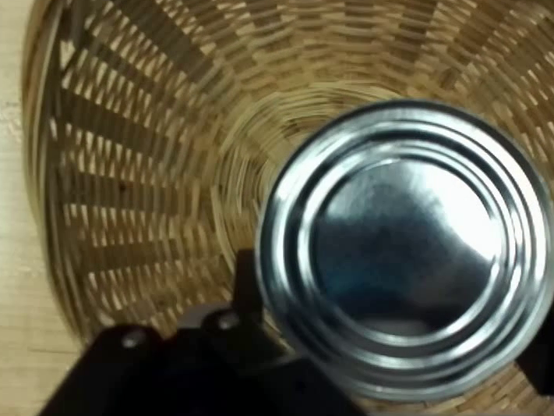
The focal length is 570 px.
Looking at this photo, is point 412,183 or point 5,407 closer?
point 412,183

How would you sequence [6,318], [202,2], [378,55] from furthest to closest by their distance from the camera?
[6,318]
[378,55]
[202,2]

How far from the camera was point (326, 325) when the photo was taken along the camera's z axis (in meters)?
0.122

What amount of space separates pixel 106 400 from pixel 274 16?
14.5cm

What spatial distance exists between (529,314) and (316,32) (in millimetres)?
126

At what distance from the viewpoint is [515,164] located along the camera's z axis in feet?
0.392

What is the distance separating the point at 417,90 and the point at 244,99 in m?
0.065

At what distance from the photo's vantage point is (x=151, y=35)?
0.607 feet

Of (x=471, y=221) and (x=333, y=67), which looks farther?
(x=333, y=67)

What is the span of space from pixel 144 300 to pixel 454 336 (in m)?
0.118

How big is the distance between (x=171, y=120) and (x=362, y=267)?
0.368ft

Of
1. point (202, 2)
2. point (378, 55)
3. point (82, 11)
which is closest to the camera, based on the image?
point (82, 11)

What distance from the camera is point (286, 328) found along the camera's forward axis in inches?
4.81

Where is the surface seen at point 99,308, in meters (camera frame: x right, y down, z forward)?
(-0.058, 0.033, 0.186)

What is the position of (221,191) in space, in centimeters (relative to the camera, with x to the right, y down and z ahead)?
(-2.2, -0.6, 22.3)

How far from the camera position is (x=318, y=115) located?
8.66 inches

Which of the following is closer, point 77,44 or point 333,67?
point 77,44

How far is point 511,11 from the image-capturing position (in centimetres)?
16.5

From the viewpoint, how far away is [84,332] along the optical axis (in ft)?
0.589

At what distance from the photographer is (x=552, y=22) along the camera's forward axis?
0.520 feet

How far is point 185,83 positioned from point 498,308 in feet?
0.439

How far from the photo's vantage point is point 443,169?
12.1cm

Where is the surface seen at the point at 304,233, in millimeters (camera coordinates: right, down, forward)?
(6, 6, 124)
